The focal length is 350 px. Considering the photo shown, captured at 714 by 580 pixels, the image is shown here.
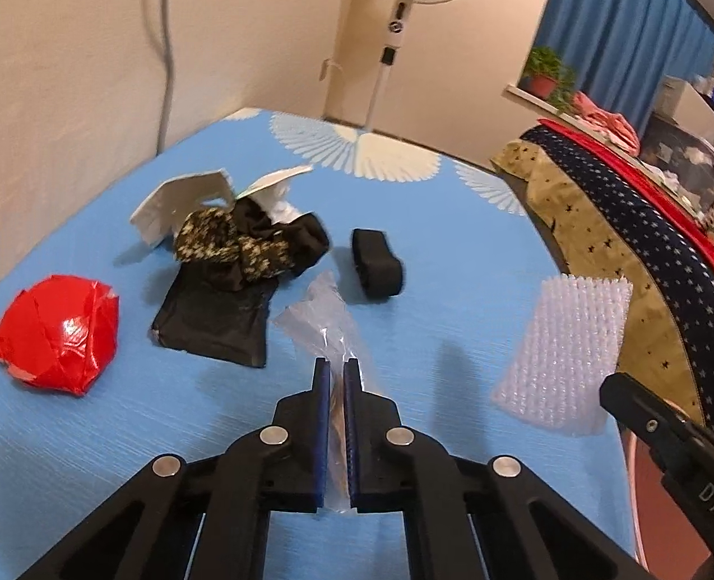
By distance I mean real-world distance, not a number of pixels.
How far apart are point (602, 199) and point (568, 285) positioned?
0.570 m

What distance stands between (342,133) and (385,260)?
1.079 feet

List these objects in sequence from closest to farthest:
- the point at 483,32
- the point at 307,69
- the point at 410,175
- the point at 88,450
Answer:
the point at 88,450
the point at 410,175
the point at 307,69
the point at 483,32

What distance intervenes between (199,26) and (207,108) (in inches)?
5.05

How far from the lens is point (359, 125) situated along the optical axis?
140.5 centimetres

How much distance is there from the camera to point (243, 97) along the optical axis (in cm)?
48.5

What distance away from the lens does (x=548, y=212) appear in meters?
0.747

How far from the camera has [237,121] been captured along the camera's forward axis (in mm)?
432

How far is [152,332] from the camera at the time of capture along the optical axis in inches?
6.95

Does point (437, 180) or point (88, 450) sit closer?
point (88, 450)

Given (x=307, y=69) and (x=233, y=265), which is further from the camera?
(x=307, y=69)

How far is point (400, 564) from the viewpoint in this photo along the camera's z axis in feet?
0.396

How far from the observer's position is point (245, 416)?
0.160 metres

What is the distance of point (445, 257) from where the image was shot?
0.313 metres

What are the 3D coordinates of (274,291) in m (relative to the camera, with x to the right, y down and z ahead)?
(-0.055, 0.001, 0.229)

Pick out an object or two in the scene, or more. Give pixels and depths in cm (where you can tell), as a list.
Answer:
- clear plastic bag [317, 320]
- black band [376, 264]
- torn white wrapper [181, 196]: 18.7 cm
- bubble wrap [561, 348]: 15.8 cm
- red crumpled ball [56, 342]: 12.4 cm
- blue tablecloth [29, 477]

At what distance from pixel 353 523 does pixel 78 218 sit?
0.283 meters

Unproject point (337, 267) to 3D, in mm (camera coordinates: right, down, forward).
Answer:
(-15, -18, 265)
